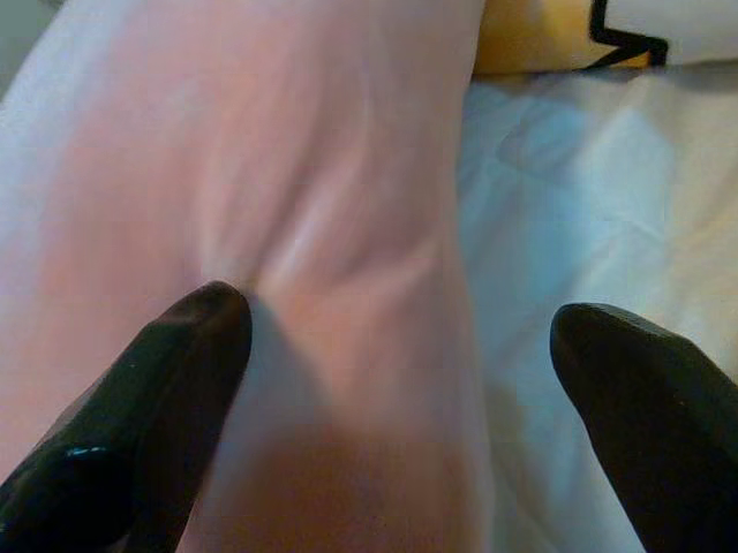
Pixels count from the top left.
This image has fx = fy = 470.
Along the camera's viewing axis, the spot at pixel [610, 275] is 0.16 meters out.
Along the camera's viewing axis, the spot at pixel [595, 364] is 0.09 meters out.
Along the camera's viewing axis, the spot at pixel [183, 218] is 0.11 meters out.
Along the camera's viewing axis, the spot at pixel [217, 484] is 0.09 meters out.
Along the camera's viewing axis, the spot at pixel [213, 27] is 0.12 meters out.
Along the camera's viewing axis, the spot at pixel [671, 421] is 0.07 meters out.
